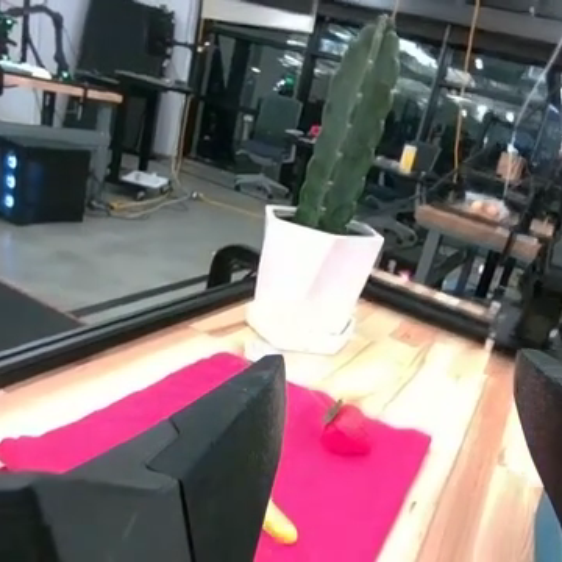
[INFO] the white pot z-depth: 538mm.
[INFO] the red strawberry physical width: 37mm.
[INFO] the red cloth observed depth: 372mm.
